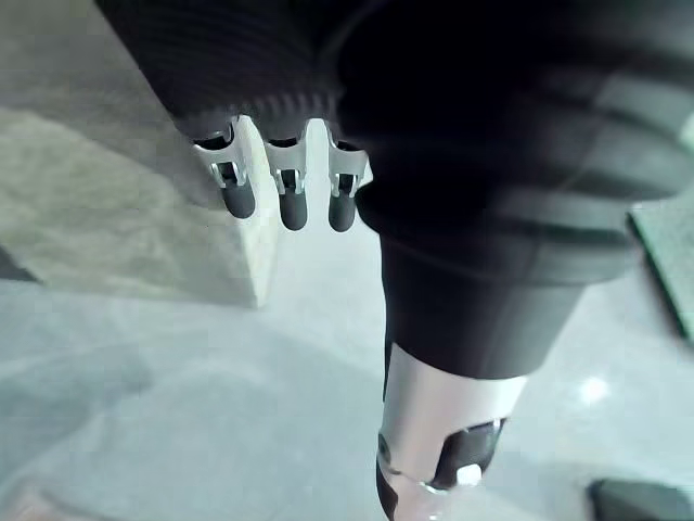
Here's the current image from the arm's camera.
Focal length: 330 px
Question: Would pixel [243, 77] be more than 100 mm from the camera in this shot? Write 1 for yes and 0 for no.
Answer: 0

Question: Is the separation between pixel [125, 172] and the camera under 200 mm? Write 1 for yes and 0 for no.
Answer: 1

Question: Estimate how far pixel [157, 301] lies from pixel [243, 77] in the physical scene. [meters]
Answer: About 0.197 m.

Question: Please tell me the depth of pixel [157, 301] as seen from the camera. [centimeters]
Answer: I'd say 21.9 cm.

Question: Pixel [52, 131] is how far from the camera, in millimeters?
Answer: That's 115 mm.

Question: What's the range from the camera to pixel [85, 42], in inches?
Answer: About 3.7 in.

